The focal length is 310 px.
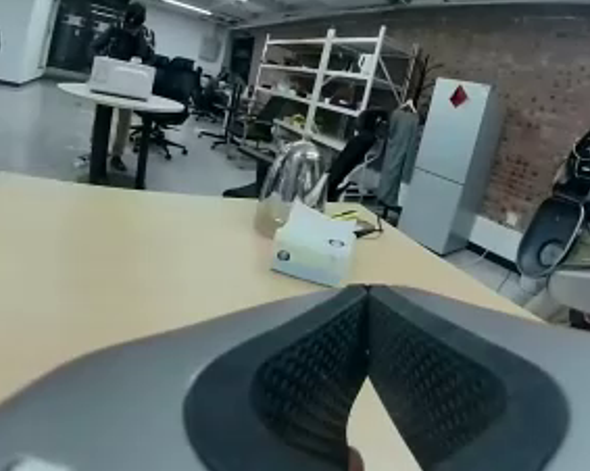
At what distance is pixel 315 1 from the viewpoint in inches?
158.48

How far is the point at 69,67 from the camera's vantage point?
465.9cm

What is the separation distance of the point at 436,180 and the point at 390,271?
81.41 inches

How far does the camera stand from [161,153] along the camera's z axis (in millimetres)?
3549

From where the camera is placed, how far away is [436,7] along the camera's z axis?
2.614 meters

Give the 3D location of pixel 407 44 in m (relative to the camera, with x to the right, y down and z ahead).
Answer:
(1.267, -2.175, 3.008)

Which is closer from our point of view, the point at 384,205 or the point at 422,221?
the point at 422,221

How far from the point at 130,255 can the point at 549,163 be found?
9.513ft

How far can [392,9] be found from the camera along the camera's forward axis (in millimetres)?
3088

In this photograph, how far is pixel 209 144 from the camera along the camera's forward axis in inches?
176.19

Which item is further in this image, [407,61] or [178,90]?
[178,90]

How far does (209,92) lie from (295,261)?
4945mm

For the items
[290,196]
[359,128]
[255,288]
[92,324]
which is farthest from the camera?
[359,128]

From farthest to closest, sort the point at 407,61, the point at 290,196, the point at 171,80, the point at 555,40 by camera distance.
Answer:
the point at 171,80, the point at 407,61, the point at 555,40, the point at 290,196

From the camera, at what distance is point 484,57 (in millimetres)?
2323

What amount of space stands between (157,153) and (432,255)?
137.81 inches

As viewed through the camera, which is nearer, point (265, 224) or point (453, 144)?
point (265, 224)

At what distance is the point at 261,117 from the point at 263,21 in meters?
1.975

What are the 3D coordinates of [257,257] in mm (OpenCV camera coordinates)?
(-70, 41, 610)

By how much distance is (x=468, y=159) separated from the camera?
2.156 meters

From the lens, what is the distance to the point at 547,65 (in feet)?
6.125

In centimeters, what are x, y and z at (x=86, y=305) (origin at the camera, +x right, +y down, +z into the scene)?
(-26.4, 9.9, 39.4)

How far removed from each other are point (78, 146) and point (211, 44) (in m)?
2.819
